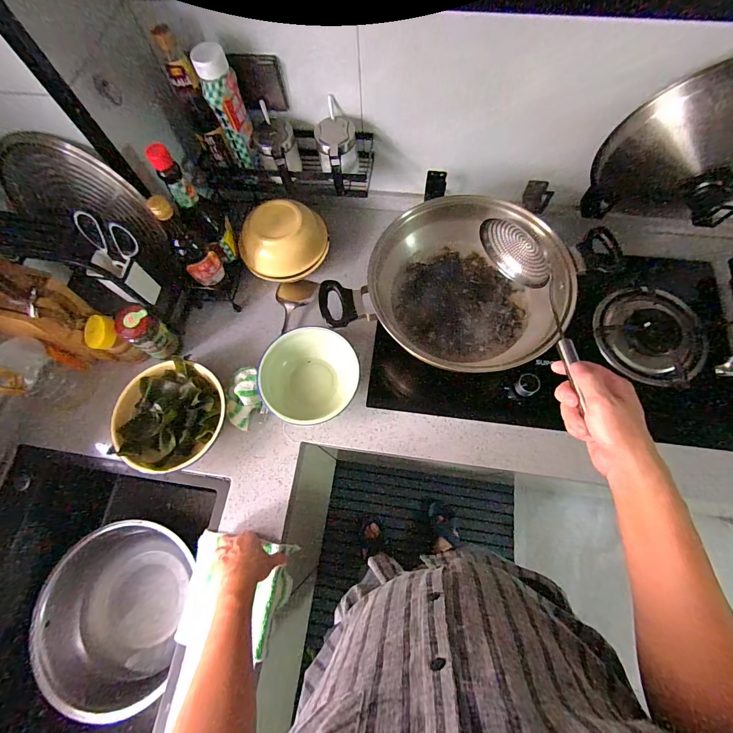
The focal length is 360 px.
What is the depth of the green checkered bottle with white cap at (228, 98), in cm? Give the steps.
Edges: (204, 41), (249, 168)
Physical size ≈ 24.5 cm
Size in pixels = √((249 − 204)² + (168 − 41)²) = 135 px
Distance = focal length × physical size / size in pixels = 360 × 24.5 / 135 = 65.3 cm
